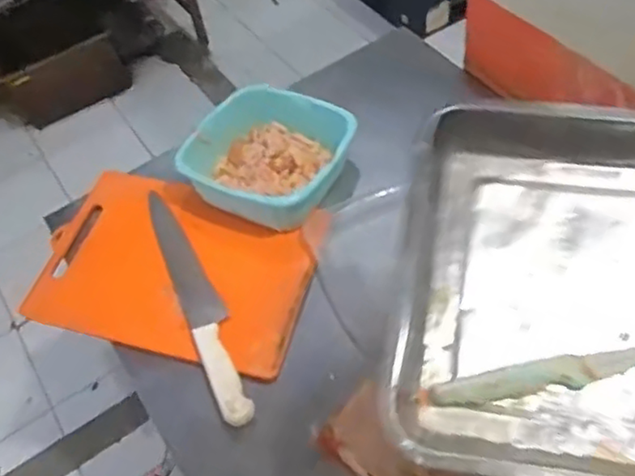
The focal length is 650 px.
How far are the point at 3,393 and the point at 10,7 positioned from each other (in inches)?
51.26

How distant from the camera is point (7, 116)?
2244mm

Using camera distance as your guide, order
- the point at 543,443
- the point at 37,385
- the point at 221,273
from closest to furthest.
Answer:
the point at 543,443 < the point at 221,273 < the point at 37,385

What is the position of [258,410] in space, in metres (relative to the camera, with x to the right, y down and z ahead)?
(-0.065, 0.190, 0.714)

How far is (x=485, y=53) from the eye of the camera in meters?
0.945

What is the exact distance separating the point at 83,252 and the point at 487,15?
25.54 inches

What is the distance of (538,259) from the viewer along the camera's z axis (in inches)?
20.26

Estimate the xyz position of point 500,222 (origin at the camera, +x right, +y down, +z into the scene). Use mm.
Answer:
(148, -13, 523)

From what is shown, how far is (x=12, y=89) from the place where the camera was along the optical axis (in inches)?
86.28

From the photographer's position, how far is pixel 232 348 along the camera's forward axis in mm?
755

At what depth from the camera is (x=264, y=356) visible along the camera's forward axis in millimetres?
752

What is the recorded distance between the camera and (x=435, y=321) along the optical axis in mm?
497

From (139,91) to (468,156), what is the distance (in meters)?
2.008

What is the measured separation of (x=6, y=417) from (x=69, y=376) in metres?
0.184

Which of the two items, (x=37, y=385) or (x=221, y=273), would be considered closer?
(x=221, y=273)

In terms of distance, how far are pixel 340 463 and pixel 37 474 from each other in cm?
121.9

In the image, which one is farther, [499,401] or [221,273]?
[221,273]

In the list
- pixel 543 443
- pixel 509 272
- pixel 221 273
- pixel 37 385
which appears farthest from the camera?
pixel 37 385

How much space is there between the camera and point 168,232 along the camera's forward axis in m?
0.872

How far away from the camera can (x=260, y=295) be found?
80.7 centimetres

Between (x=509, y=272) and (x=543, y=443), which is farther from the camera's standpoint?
(x=509, y=272)

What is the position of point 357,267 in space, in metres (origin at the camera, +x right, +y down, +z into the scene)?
(0.050, 0.037, 0.814)

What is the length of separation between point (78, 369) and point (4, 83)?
3.532 feet
